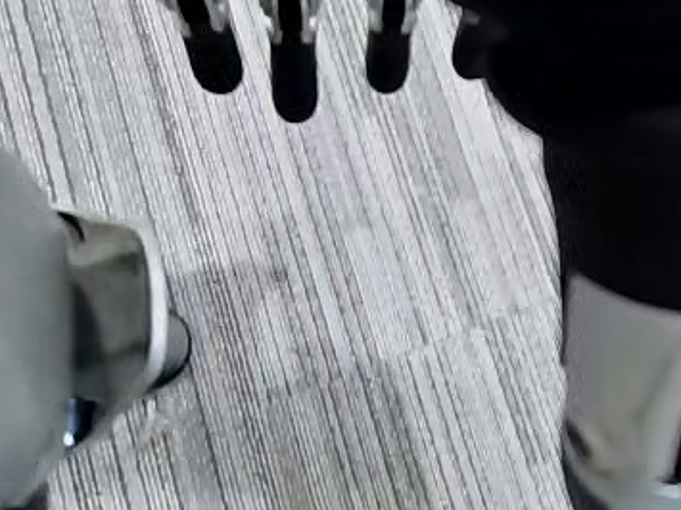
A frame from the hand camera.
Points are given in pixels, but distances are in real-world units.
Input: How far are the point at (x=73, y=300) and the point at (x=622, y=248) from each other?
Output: roughly 12.4 centimeters
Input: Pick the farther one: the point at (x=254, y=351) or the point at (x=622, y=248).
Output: My answer is the point at (x=254, y=351).
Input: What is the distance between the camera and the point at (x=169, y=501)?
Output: About 40.5 centimeters.
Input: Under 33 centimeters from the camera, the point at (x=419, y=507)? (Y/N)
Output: N.
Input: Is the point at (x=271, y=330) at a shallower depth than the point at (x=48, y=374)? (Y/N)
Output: N.
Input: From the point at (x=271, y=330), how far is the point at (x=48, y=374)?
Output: Around 31.6 centimeters.
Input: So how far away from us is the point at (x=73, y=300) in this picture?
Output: Depth: 14.2 centimeters.
